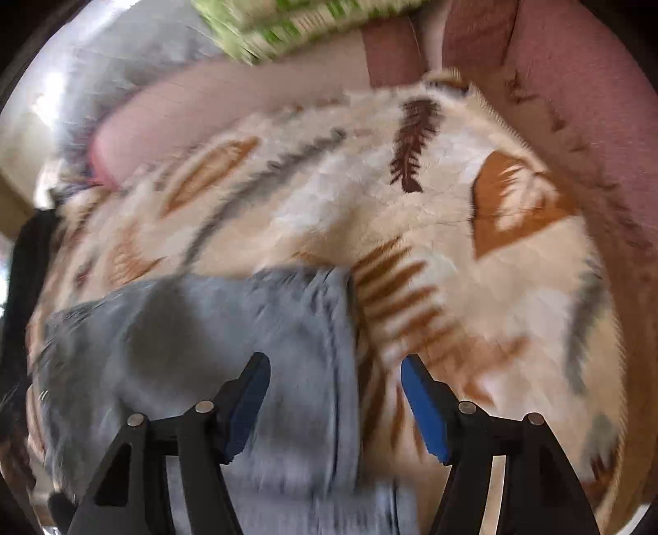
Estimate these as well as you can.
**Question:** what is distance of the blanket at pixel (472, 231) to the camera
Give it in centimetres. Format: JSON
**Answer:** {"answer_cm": 18.5}

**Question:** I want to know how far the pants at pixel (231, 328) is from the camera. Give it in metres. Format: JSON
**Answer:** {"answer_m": 0.182}

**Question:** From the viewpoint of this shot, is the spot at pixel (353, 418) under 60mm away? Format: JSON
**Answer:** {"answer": false}

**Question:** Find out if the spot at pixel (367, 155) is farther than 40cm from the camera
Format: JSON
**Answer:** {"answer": false}

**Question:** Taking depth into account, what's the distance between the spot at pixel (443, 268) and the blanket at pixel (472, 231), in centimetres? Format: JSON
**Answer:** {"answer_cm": 4.5}

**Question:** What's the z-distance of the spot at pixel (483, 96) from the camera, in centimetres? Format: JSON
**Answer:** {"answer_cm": 25.9}

